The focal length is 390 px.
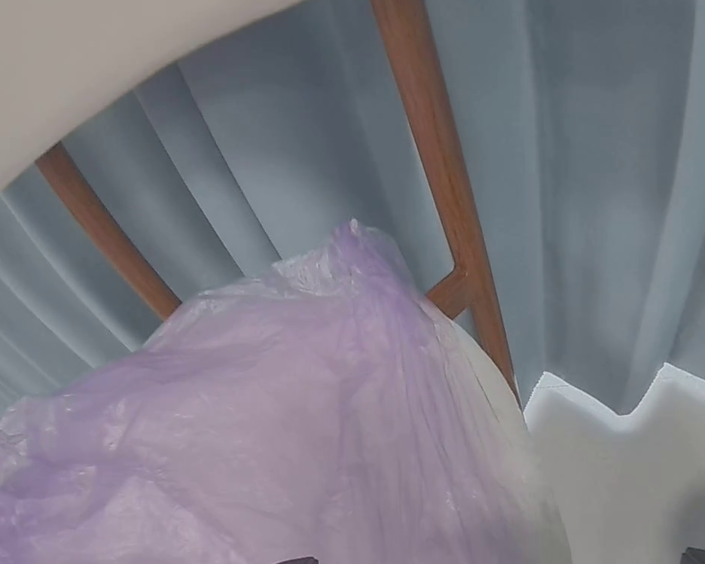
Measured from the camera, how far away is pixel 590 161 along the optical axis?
1.033 ft

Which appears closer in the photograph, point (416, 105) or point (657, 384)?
point (416, 105)

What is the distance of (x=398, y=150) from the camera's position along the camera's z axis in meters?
0.375

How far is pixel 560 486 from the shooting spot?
46.6 centimetres

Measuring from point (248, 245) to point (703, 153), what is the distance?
43.3 cm

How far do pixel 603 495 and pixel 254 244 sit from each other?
0.569 metres

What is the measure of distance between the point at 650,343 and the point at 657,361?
0.118 m

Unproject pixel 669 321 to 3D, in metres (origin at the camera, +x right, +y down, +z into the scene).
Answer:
(0.393, 0.035, 0.381)

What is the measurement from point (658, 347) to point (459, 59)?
1.396 feet

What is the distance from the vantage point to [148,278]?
379 mm

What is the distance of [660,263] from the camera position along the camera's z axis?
0.297 m

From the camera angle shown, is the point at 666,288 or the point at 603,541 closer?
the point at 666,288

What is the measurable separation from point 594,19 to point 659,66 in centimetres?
6.1

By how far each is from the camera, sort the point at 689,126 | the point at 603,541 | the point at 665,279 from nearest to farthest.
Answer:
the point at 689,126 < the point at 665,279 < the point at 603,541

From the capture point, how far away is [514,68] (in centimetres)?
29.3

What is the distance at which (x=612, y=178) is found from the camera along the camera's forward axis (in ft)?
1.000

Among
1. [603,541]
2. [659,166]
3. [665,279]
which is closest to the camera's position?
[659,166]

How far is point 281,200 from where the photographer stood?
1.258 ft

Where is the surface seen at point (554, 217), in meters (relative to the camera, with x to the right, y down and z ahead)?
(0.218, -0.079, 0.398)

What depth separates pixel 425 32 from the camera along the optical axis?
0.606 feet

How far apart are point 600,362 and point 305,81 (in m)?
0.484

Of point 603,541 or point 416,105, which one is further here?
point 603,541

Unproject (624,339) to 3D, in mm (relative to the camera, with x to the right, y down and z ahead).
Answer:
(324, 59, 389)
